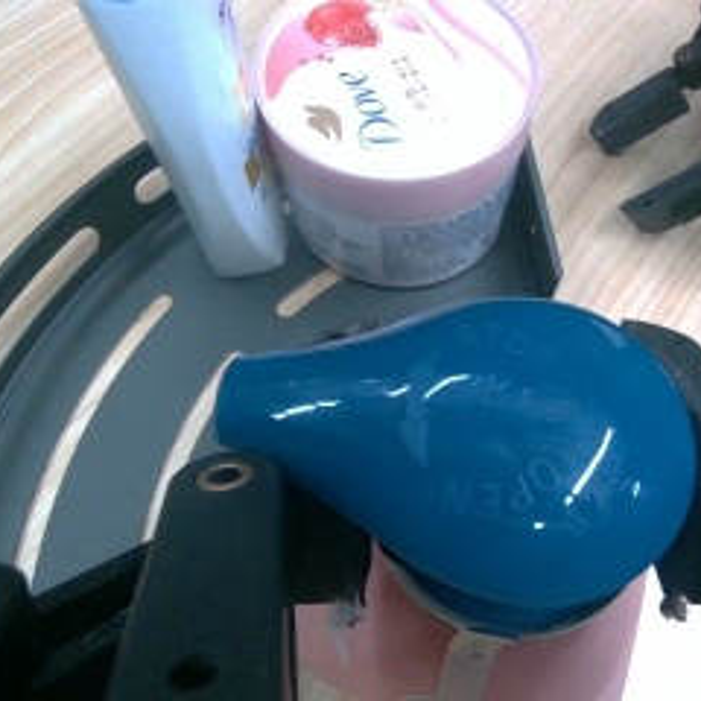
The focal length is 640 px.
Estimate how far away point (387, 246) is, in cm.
22.7
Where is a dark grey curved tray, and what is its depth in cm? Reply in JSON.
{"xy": [42, 439], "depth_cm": 22.7}
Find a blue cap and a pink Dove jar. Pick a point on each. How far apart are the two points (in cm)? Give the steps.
Blue cap: pixel (489, 451), depth ≈ 7.3 cm
Pink Dove jar: pixel (398, 132), depth ≈ 20.1 cm
Gap across the image ≈ 8.3 cm
Depth gap = 20.1 - 7.3 = 12.8 cm
Distance = sqrt(gap across the image^2 + depth gap^2) = sqrt(8.3^2 + 12.8^2) = 15.3 cm
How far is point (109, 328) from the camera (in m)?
0.24
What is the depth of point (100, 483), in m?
0.22
